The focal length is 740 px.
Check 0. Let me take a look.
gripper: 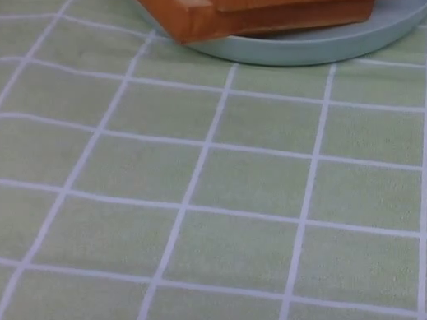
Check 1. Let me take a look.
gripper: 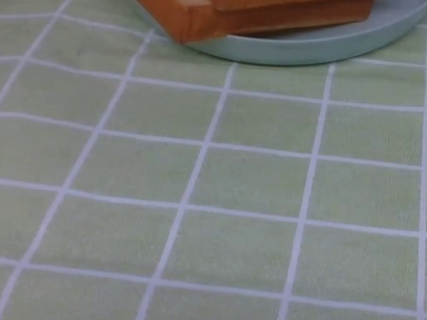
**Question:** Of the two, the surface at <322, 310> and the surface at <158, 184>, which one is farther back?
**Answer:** the surface at <158, 184>

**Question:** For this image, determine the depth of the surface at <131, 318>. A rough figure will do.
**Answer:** about 26 centimeters

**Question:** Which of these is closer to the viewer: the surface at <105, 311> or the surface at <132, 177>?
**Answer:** the surface at <105, 311>

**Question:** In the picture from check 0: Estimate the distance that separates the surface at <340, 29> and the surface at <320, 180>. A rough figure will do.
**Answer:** about 11 centimeters

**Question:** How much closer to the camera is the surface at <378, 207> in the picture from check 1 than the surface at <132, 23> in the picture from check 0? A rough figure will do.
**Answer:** 11 centimeters

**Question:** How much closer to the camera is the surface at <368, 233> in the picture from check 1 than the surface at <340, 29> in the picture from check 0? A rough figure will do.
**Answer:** 10 centimeters

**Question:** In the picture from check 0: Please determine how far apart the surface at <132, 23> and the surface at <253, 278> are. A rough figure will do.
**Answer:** about 19 centimeters

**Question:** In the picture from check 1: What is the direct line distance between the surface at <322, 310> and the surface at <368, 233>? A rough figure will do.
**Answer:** about 4 centimeters

